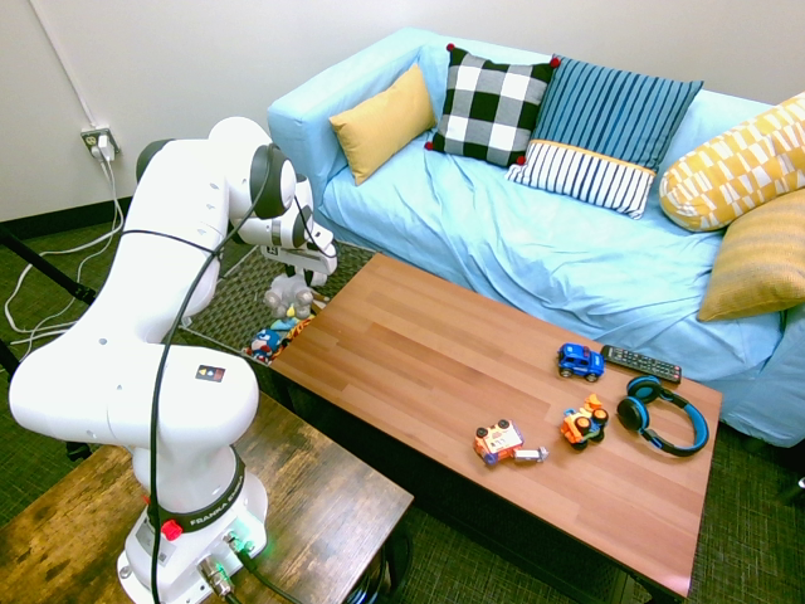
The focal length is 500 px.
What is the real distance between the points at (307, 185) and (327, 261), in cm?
20.1
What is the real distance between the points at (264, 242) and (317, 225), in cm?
17.2
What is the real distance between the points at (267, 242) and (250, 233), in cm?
3.9
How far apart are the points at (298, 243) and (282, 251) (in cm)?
20.0
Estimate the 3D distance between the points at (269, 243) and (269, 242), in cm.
0.5
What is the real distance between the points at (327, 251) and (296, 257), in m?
0.103
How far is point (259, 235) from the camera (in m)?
1.073
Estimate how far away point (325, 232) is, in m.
1.218
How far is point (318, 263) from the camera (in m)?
1.264
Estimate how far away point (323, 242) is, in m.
1.200
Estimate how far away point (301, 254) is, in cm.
126.3
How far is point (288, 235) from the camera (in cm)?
107.2
